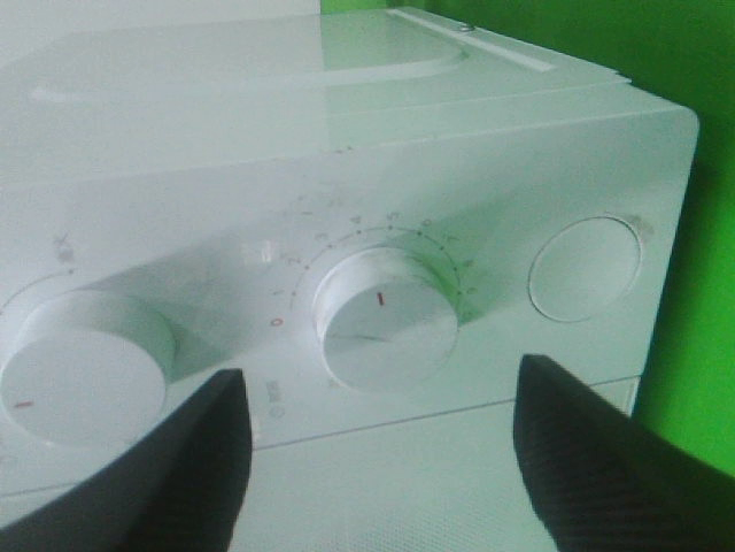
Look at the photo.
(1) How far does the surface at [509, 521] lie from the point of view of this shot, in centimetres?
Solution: approximately 22.0 cm
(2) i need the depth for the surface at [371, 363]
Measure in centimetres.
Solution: approximately 14.9 cm
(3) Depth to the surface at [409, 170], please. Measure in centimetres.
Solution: approximately 14.4 cm
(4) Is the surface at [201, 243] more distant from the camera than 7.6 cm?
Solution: yes
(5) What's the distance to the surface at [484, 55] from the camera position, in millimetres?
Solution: approximately 243 mm
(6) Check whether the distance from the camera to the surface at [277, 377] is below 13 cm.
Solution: no
